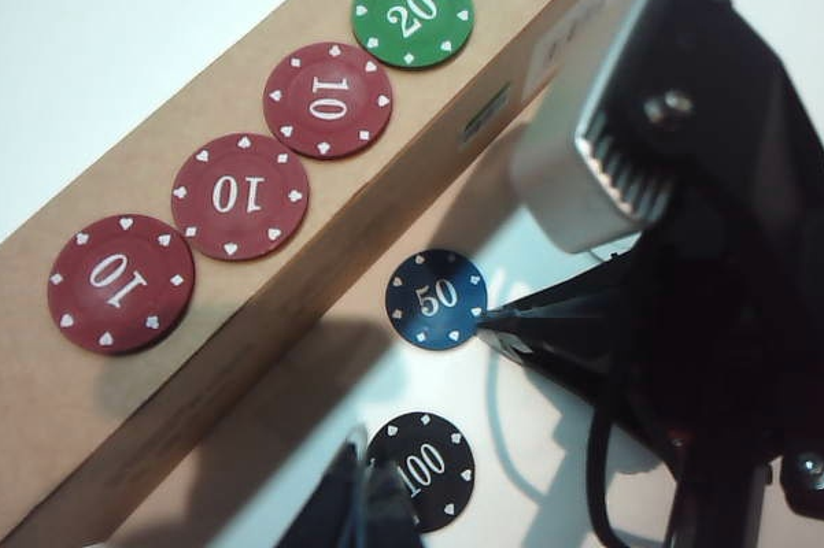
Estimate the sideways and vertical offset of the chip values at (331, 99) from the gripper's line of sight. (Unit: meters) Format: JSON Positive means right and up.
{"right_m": -0.019, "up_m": 0.021}
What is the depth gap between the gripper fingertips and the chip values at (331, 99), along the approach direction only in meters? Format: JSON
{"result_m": 0.114}
